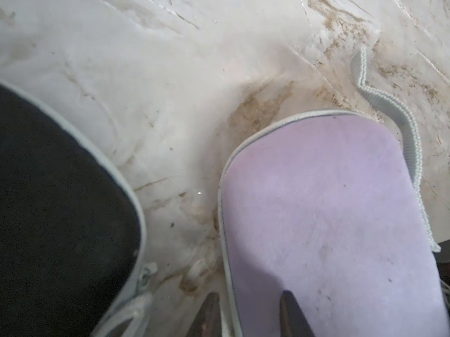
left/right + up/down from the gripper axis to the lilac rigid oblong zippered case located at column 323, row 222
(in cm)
To center the lilac rigid oblong zippered case located at column 323, row 222 on the tool axis, the gripper moves 2.8 cm to the right and 2.5 cm up.
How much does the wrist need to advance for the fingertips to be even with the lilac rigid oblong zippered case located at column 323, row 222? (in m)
The lilac rigid oblong zippered case located at column 323, row 222 is 0.015 m ahead.
